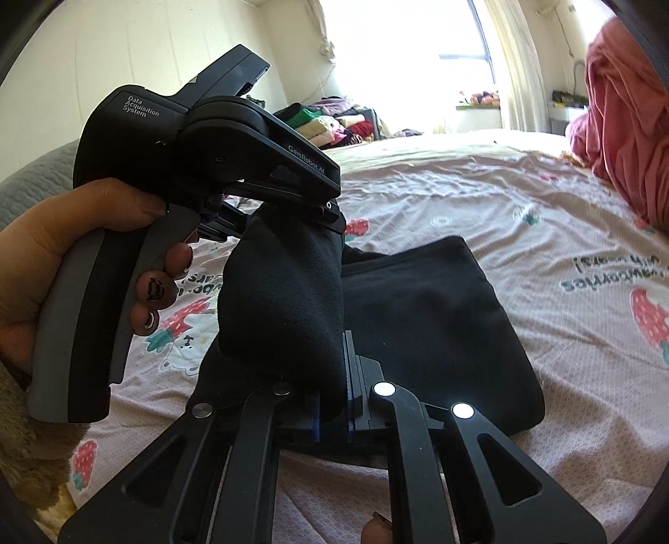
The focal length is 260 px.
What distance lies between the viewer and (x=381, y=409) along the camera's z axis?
72 mm

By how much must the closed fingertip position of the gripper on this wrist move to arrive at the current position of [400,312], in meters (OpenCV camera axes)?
(0.055, -0.006, 0.074)

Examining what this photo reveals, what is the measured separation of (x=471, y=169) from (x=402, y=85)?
233.7 cm

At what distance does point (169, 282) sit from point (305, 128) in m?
1.92

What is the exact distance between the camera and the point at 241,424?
6.0cm

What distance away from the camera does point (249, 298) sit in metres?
0.08

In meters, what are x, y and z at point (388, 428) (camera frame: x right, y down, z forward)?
(0.016, 0.045, 0.064)

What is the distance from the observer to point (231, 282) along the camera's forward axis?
0.280 ft

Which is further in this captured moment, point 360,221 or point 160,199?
point 360,221

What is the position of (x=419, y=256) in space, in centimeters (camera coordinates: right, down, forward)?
(9.4, -2.0, 26.4)

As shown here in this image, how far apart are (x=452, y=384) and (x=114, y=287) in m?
0.19

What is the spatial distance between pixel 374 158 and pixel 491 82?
239.1cm

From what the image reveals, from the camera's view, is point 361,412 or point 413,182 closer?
point 361,412

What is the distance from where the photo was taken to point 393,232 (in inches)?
14.50

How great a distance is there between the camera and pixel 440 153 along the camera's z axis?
816 millimetres

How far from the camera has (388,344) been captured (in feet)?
0.59

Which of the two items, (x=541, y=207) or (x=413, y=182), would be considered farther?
(x=413, y=182)

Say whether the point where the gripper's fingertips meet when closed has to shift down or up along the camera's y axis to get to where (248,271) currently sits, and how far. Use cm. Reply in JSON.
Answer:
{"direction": "up", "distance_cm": 3.8}

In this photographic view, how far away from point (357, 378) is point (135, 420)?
23.8 cm

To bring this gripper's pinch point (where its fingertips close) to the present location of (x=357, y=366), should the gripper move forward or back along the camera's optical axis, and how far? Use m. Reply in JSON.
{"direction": "back", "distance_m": 0.035}

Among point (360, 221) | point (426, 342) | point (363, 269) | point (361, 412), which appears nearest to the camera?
point (361, 412)

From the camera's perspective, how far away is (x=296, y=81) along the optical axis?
2244mm

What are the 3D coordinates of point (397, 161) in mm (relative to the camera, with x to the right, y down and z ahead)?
(230, -402, 825)

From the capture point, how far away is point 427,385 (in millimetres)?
146

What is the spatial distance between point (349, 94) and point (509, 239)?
2733 millimetres

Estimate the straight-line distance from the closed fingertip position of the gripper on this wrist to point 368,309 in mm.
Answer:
96

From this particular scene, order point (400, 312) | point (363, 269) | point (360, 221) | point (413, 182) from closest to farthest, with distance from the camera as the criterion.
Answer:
point (400, 312) < point (363, 269) < point (360, 221) < point (413, 182)
